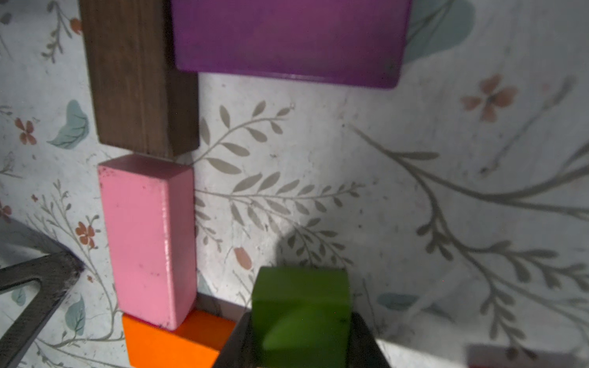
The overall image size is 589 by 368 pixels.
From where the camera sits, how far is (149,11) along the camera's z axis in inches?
2.77

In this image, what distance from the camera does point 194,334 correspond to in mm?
110

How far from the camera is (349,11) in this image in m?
0.056

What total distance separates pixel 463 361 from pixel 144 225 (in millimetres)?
118

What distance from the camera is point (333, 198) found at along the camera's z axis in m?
0.086

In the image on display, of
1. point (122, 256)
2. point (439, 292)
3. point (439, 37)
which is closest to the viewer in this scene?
point (439, 37)

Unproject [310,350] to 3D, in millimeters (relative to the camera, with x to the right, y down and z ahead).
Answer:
(5, 48, 83)

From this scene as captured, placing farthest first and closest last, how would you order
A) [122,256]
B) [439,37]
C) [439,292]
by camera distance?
[122,256] > [439,292] > [439,37]

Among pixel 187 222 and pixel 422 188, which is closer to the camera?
pixel 422 188

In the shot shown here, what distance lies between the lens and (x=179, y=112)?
8.3 centimetres

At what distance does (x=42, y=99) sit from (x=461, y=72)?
6.08 inches

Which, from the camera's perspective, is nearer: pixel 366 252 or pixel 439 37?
pixel 439 37

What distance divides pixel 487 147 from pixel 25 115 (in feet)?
0.579

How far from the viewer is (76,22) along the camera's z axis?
96mm

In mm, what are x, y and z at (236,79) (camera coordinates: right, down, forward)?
(-18, -31, 84)

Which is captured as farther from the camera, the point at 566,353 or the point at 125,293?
the point at 125,293

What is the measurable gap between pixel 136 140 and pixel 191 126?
1.7 centimetres

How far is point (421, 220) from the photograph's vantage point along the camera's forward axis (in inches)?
3.12

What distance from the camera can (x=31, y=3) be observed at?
3.92 inches

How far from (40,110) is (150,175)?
0.230 feet

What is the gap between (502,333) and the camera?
8.2 centimetres

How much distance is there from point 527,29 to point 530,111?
18 millimetres

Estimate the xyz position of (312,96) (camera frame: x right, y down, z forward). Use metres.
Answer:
(0.006, -0.025, 0.078)
